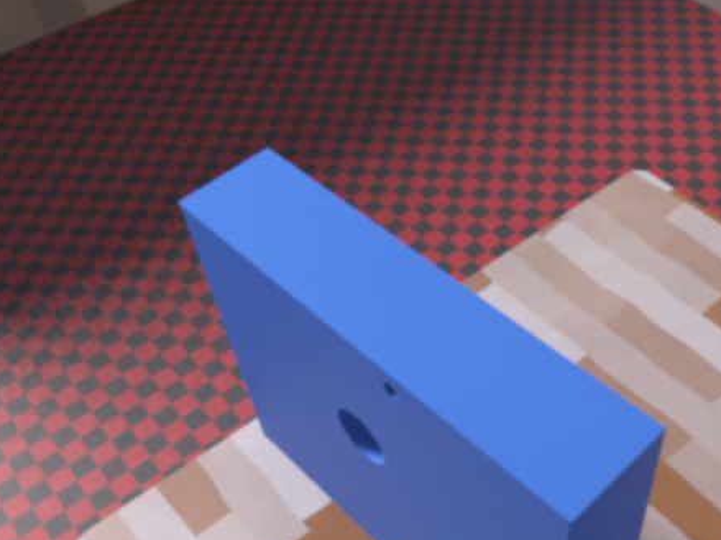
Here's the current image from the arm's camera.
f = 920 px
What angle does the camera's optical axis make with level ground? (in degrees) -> 46°
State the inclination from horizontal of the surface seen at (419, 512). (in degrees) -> 90°
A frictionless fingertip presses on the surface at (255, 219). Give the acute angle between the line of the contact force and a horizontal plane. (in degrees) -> 90°
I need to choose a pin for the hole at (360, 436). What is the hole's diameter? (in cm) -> 2.6 cm
